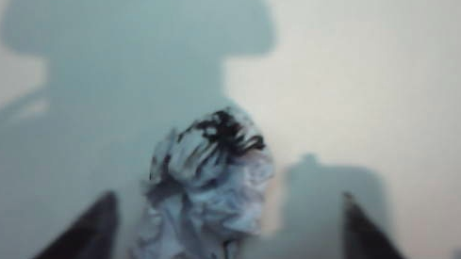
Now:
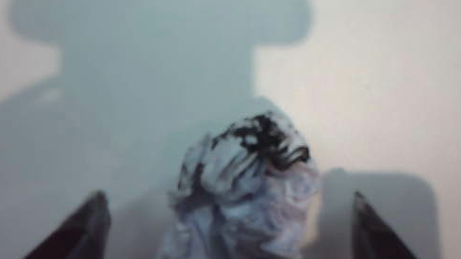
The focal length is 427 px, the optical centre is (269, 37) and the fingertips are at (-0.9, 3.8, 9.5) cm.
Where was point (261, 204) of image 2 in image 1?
[224, 188]
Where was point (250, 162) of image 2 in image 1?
[211, 151]
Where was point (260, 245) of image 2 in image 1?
[223, 223]
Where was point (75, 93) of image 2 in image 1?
[60, 101]
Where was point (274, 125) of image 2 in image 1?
[231, 118]
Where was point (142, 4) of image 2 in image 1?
[119, 20]
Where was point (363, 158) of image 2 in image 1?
[319, 149]
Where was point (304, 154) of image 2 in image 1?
[259, 142]
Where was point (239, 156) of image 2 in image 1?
[202, 146]
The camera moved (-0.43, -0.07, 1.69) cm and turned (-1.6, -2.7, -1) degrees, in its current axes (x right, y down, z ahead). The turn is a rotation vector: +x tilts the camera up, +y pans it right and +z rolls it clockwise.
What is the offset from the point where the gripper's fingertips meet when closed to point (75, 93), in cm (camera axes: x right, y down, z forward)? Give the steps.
Match in image 1: (60, 101)
Lens distortion: small
With the camera's turn undone = (60, 101) rotated by (1.6, 2.7, 1) degrees = (84, 84)
Parallax in x = 84 - 75 = 9 px, too small to triangulate
Depth ≈ 12.4 cm
Right of the camera = (x - centre x) * depth / focal length = (75 - 269) * 12.4 / 427 = -5.6 cm
Down from the camera = (y - centre y) * depth / focal length = (93 - 37) * 12.4 / 427 = 1.6 cm
From the fingertips = (right, down, depth) - fingertips = (-5.6, 1.6, 12.4) - (-0.9, 3.8, 9.5) = (-4.7, -2.2, 2.9) cm
Would closing now pinch that exact spot? no
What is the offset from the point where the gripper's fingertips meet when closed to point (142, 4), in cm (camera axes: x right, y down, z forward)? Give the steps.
Match in image 1: (119, 20)
Lens distortion: small
With the camera's turn undone = (119, 20) rotated by (1.6, 2.7, 1) degrees = (141, 6)
Parallax in y = 6 - 4 = 2 px, too small to triangulate
Depth ≈ 12.5 cm
Right of the camera = (x - centre x) * depth / focal length = (142 - 269) * 12.5 / 427 = -3.7 cm
Down from the camera = (y - centre y) * depth / focal length = (4 - 37) * 12.5 / 427 = -1.0 cm
From the fingertips = (right, down, depth) - fingertips = (-3.7, -1.0, 12.5) - (-0.9, 3.8, 9.5) = (-2.8, -4.8, 3.0) cm
Would closing now pinch that exact spot? no
